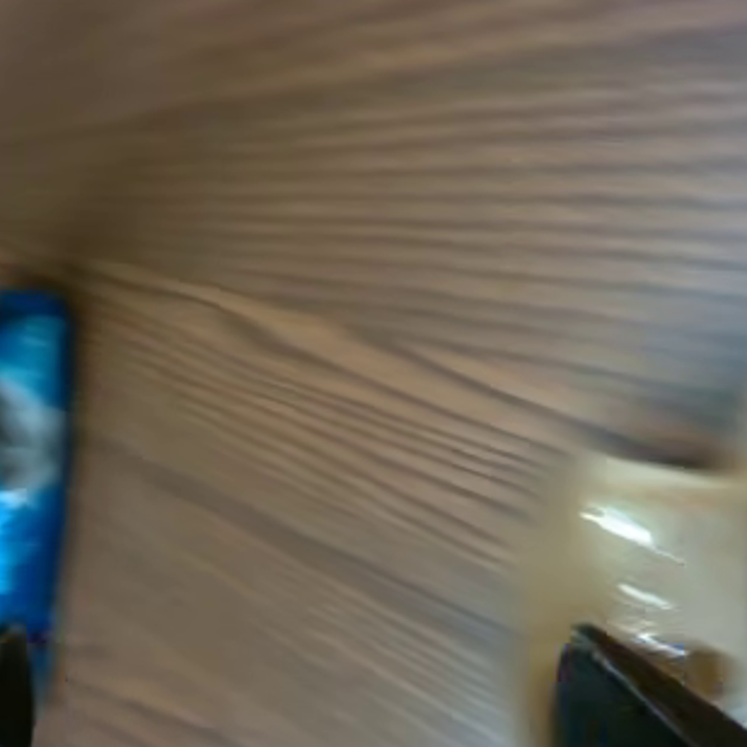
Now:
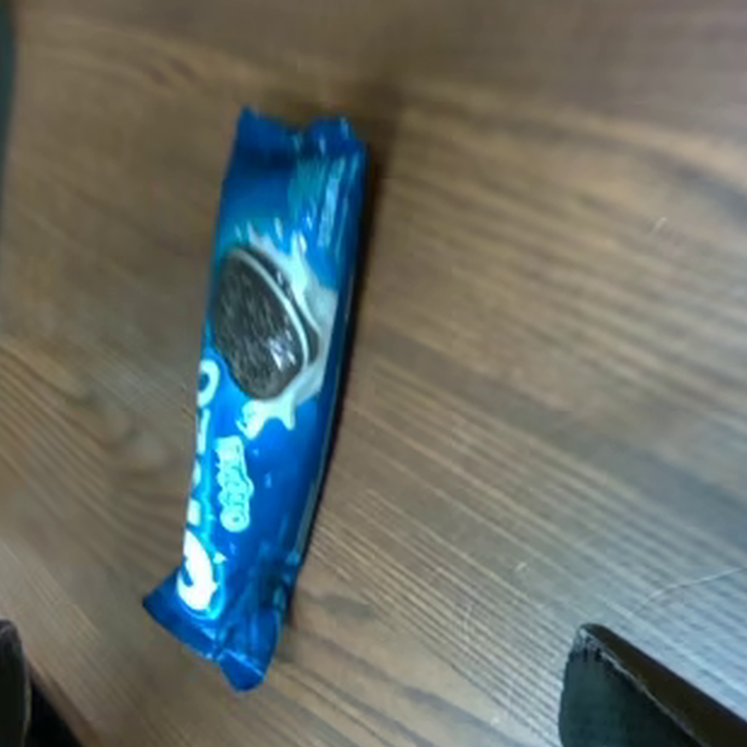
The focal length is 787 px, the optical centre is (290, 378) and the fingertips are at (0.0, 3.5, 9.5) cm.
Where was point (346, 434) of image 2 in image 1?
[73, 515]
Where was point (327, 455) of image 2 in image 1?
[62, 531]
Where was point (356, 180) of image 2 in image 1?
[61, 330]
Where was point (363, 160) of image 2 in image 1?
[64, 316]
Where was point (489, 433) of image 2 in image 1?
[162, 503]
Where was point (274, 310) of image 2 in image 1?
[16, 425]
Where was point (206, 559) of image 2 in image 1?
out of view
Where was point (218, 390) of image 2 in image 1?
out of view
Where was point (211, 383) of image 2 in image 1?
out of view
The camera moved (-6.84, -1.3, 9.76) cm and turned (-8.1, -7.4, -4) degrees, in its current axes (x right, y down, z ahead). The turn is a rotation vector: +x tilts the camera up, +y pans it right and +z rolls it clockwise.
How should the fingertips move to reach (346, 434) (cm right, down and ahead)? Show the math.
In image 1: (73, 515)
Lens distortion: small
With the camera's turn undone = (73, 515) rotated by (8.1, 7.4, 4) degrees = (177, 389)
Shift in x = 177 − 346 = -169 px
Pixels from centre = 177 − 290 = -113 px
Depth = (focal length × move right − pixels from centre × move ahead) / shift = (787 × (-6.84) − (-113) × 9.76) / (-169) = (-5383.08 − (-1102.88)) / (-169) = -4280.2 / (-169) = 25.3 cm
Right of the camera = (x − centre x) × depth / focal length = (346 − 290) × 25.3 / 787 = 1.8 cm
Down from the camera = (y − centre y) × depth / focal length = (434 − 378) × 25.3 / 787 = 1.8 cm
From the fingertips = (right, down, depth) − fingertips = (1.8, 1.8, 25.3) − (0.0, 3.5, 9.5) = (1.8, -1.7, 15.8) cm
If I closed now, would that point be between the fingertips? no
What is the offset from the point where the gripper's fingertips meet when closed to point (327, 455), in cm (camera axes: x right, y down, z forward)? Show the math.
In image 1: (62, 531)
Lens distortion: small
With the camera's turn undone = (62, 531) rotated by (8.1, 7.4, 4) degrees = (166, 403)
Shift in x = 166 − 327 = -161 px
Pixels from centre = 166 − 290 = -124 px
Depth = (focal length × move right − pixels from centre × move ahead) / shift = (787 × (-6.84) − (-124) × 9.76) / (-161) = (-5383.08 − (-1210.24)) / (-161) = -4172.84 / (-161) = 25.9 cm
Right of the camera = (x − centre x) × depth / focal length = (327 − 290) × 25.9 / 787 = 1.2 cm
Down from the camera = (y − centre y) × depth / focal length = (455 − 378) × 25.9 / 787 = 2.5 cm
From the fingertips = (right, down, depth) − fingertips = (1.2, 2.5, 25.9) − (0.0, 3.5, 9.5) = (1.2, -1.0, 16.4) cm
If I closed now, would that point be between the fingertips? no
